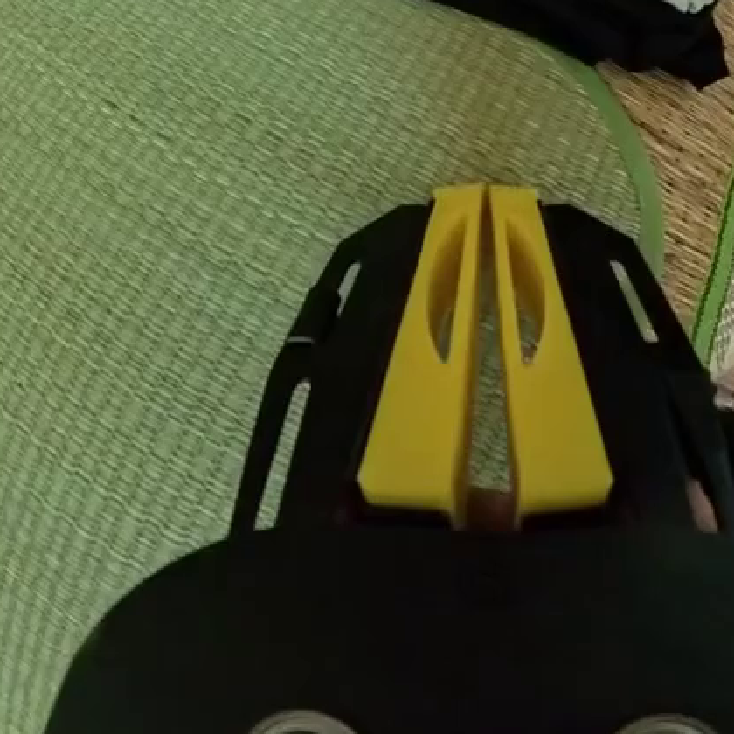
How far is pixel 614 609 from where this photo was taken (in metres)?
0.051

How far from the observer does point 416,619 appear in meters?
0.056

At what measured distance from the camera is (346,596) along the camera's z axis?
0.059m

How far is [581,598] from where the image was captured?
0.052 metres
